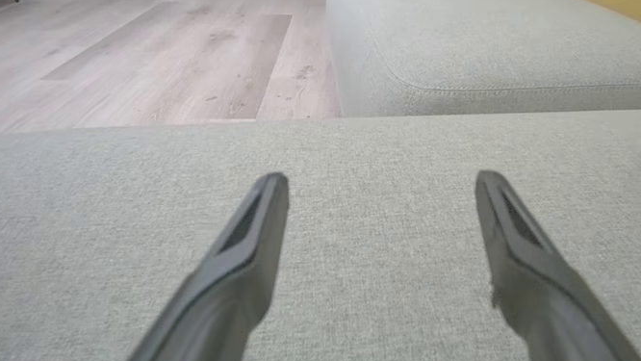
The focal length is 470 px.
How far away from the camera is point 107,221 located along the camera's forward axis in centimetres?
28.7

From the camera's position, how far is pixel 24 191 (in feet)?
1.076

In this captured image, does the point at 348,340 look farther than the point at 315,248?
No

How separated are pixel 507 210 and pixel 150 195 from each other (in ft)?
0.853

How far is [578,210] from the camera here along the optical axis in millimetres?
262

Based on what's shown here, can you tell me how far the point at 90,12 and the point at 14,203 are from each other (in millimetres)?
2362

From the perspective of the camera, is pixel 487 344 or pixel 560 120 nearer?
pixel 487 344

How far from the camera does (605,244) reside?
0.235m

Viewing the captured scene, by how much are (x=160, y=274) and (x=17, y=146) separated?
0.766 ft

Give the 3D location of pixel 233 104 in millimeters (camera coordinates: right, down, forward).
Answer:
(-245, -219, 1373)

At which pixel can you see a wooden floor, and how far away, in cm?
[100, 41], 193.6 cm

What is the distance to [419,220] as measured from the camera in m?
0.264

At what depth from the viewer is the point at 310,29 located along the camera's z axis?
2.057m

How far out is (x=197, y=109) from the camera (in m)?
1.341

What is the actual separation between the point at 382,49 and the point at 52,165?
0.485 m

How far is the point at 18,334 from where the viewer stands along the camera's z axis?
8.67 inches

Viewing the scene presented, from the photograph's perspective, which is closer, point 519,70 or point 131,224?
point 131,224

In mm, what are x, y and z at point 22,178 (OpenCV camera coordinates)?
(-201, -2, 343)
